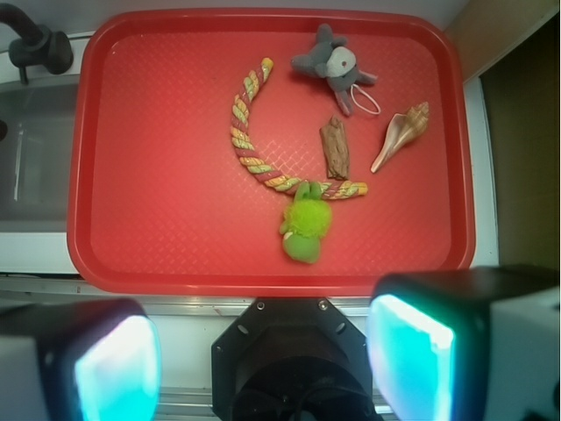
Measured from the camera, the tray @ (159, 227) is 0.29 meters away.
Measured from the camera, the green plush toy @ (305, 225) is 0.26 meters away.
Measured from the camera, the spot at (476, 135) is 0.31 meters away.
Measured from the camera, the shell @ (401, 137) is 0.28 meters away.
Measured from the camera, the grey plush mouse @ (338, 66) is 0.27 meters away.
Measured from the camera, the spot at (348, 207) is 0.30 meters away.
